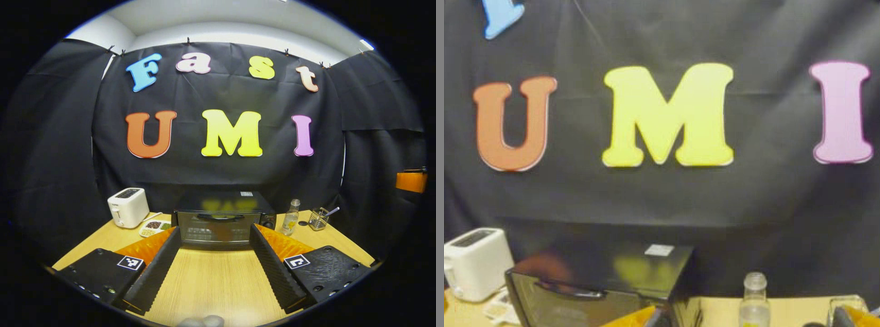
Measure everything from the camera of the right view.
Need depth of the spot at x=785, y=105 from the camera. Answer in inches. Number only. 31.5
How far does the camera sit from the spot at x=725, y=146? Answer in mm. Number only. 845
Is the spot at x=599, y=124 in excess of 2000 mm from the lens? No
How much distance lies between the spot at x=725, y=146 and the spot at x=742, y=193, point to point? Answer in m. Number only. 0.141
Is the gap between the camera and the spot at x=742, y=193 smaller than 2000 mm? Yes
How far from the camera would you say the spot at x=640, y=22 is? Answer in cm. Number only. 88.2
